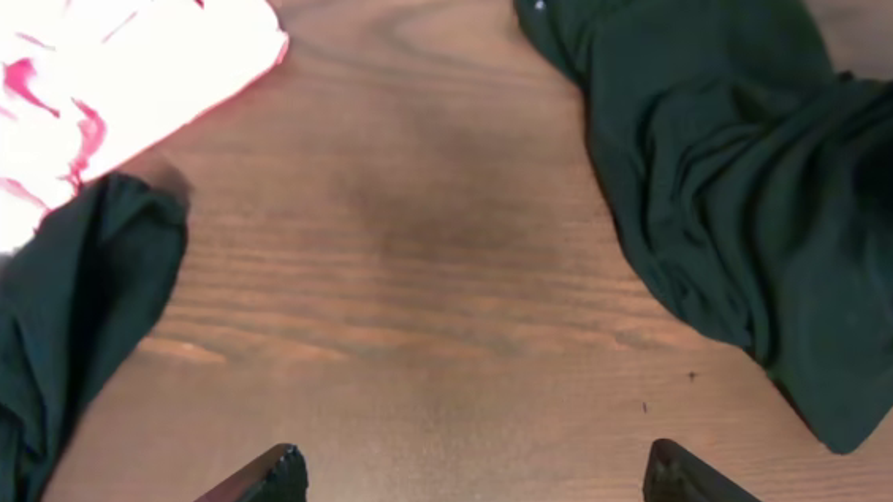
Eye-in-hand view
If an object sitting exactly at the photo's centre swapped places with the dark cloth seen at x=54, y=322, which way would the dark cloth seen at x=54, y=322 move, right or left?
right

To tow the dark cloth seen at x=54, y=322 closer to the centre of the photo, which side of it should the rope be tied to, right or left?
right

